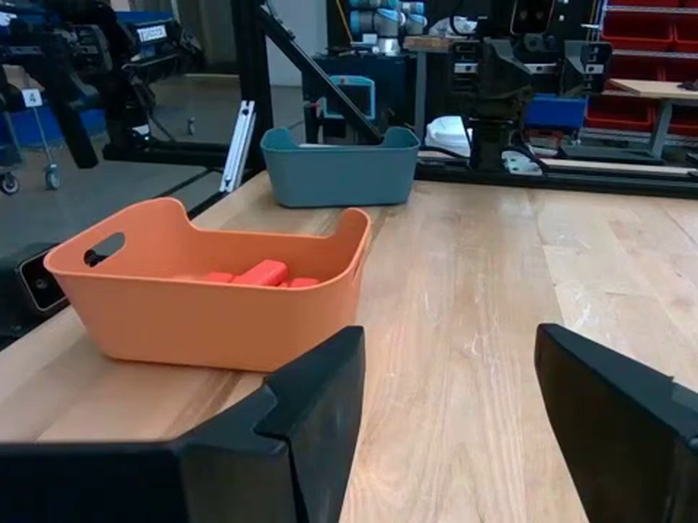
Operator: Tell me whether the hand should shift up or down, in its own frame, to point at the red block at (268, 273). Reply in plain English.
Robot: The gripper should go down.
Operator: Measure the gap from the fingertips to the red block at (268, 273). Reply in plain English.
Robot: My estimate: 308mm.
